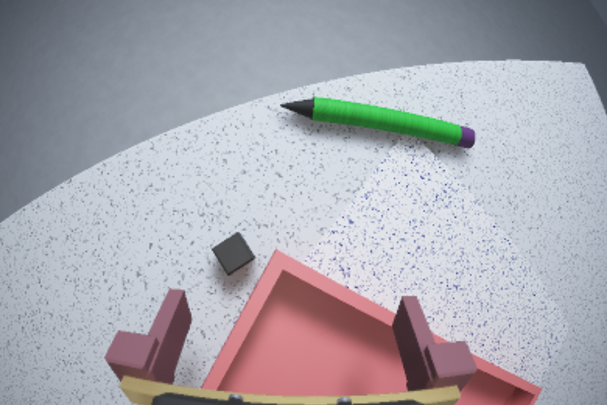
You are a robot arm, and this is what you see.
[request] For the next grasp on the cube at (x=234, y=253), shift left or shift right?
[reply] left
[request] What's the approach distance from the fingertips to the cube at (x=234, y=253)? Roughly is fine. Don't use digits.
[reply] four centimetres
[request] Would the marker at (x=383, y=120) remain out ahead of the end effector after it moves 20 centimetres forward?
[reply] no
